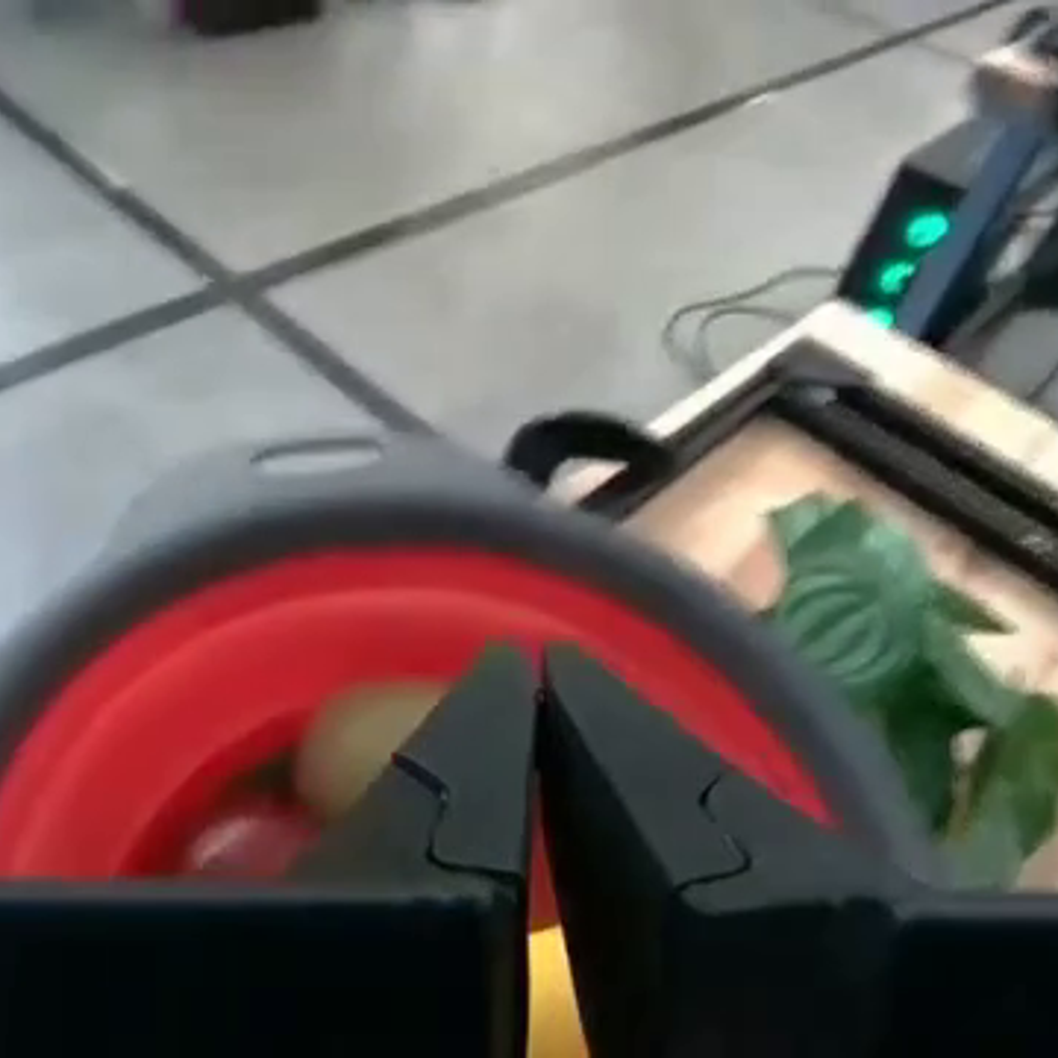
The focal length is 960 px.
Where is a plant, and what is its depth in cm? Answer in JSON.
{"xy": [871, 618], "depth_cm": 34.5}
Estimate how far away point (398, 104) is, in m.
2.919
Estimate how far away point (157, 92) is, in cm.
271.7
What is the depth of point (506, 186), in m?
2.660
